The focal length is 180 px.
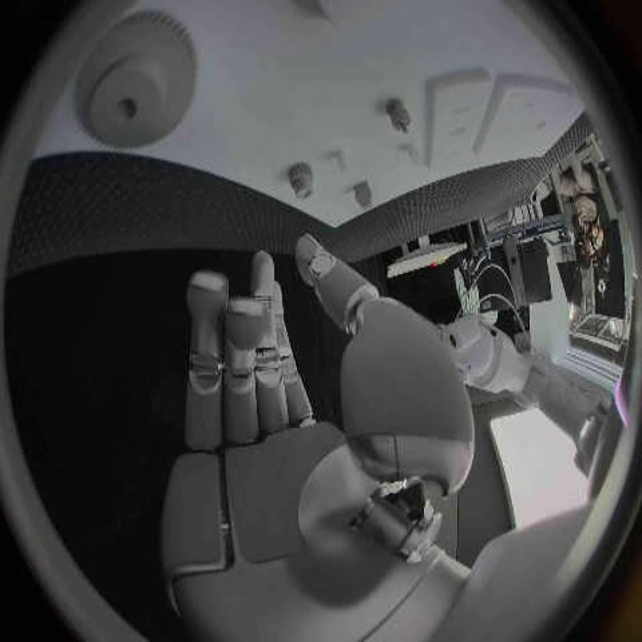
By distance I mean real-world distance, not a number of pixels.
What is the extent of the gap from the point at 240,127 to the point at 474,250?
150.2 centimetres

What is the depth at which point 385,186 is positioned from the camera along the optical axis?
20.2 cm

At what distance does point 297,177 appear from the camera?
0.135 metres

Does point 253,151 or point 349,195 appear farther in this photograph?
point 349,195

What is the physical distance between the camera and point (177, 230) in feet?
0.499

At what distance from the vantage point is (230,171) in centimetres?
11.6

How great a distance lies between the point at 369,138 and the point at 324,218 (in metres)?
0.146

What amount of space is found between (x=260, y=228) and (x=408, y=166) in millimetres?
200

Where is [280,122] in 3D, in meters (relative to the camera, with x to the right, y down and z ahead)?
(-0.023, -0.105, 0.090)

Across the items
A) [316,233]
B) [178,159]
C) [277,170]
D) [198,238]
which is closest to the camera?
[178,159]

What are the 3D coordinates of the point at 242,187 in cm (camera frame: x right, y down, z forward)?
(-6.8, -9.9, 14.2)

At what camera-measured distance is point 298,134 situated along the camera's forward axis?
0.104 meters

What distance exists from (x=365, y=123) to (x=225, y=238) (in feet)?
0.662

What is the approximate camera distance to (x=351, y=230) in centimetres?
35.5

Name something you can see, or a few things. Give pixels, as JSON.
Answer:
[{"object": "gear", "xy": [133, 94]}]

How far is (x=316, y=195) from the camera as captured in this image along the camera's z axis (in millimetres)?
192

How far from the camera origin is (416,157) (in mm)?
134

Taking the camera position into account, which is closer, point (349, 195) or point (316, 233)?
point (349, 195)
